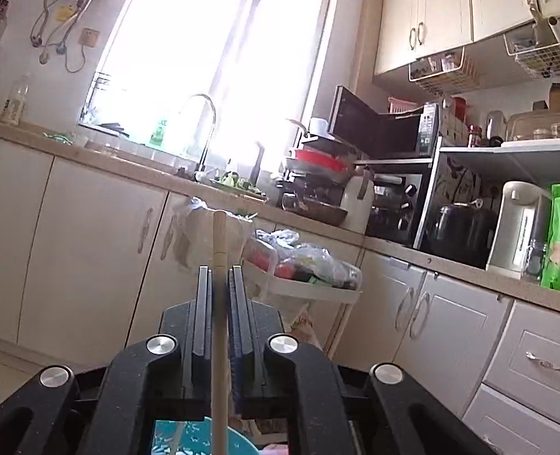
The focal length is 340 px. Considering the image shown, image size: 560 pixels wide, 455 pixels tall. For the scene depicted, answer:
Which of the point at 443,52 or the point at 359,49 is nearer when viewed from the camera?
the point at 443,52

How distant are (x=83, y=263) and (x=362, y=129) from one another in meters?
1.456

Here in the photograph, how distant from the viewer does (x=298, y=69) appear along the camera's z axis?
183.7 centimetres

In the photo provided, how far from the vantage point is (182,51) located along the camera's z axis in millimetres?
1529

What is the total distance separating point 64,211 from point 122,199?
0.194 m

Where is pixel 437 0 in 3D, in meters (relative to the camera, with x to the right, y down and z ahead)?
(0.907, -1.132, 1.385)

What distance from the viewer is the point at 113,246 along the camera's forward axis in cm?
98.7

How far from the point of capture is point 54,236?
906 millimetres

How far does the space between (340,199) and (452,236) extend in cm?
56.2

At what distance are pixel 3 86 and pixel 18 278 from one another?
0.980 meters

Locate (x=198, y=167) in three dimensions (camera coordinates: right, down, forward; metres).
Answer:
(-0.367, -0.272, 1.506)

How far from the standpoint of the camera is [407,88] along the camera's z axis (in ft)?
5.933

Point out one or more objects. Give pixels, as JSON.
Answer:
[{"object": "chopstick", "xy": [220, 358]}]

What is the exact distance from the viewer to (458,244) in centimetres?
118.7

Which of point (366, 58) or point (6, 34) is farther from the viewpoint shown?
point (366, 58)

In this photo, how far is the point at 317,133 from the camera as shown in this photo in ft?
5.376

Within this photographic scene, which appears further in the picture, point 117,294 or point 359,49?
point 359,49

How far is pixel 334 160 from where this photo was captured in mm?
1521
